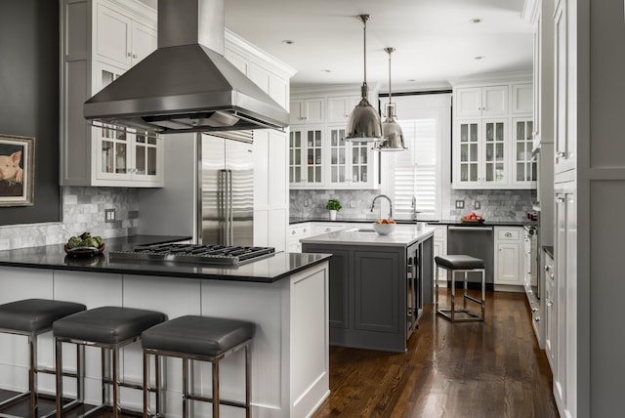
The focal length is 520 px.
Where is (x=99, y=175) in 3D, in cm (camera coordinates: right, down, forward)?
(-163, -26, 397)

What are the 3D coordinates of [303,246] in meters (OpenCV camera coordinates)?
(-0.08, 0.33, 4.52)

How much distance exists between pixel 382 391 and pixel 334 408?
1.40 feet

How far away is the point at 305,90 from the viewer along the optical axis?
7965mm

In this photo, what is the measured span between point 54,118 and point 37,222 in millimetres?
810

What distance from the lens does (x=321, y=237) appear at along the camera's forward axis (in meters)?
4.60

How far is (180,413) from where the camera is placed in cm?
298

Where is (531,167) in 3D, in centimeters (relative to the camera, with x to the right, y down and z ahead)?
(275, -52, 650)

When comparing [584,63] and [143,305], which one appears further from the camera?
[143,305]

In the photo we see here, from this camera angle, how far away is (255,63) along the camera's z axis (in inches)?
217

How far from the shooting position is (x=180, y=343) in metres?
2.51

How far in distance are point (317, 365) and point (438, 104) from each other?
536 cm

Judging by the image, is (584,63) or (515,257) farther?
(515,257)

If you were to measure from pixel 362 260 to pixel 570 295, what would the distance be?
2.06 meters

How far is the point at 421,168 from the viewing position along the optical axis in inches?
304

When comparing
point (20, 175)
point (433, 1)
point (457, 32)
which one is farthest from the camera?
point (457, 32)

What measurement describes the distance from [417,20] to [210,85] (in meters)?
2.92

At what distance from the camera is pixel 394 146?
532cm

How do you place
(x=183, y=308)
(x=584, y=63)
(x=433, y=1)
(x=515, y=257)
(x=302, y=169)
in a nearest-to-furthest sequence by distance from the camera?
(x=584, y=63), (x=183, y=308), (x=433, y=1), (x=515, y=257), (x=302, y=169)

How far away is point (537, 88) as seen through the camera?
14.6 feet

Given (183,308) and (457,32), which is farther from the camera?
(457,32)

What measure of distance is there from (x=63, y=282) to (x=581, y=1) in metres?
3.17

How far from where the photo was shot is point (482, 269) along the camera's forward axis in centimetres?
527
